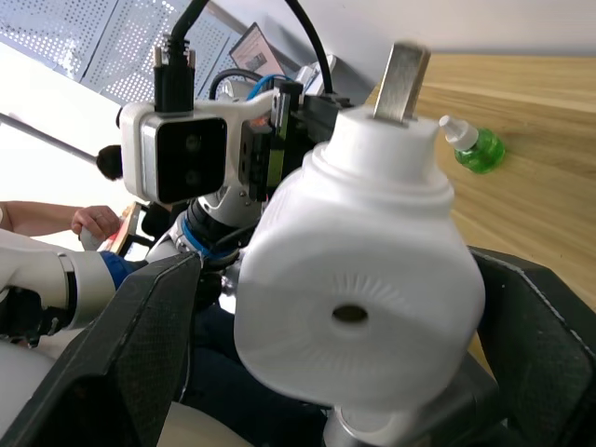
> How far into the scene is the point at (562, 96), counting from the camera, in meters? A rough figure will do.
0.36m or so.
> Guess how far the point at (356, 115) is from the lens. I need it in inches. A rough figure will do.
Roughly 3in.
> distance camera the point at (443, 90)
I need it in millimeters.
The point at (443, 90) sits about 519mm away.
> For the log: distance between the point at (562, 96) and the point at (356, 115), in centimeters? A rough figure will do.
My estimate is 39cm.
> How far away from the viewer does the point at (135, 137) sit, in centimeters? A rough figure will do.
Close to 16cm.
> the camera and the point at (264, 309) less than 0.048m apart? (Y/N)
N
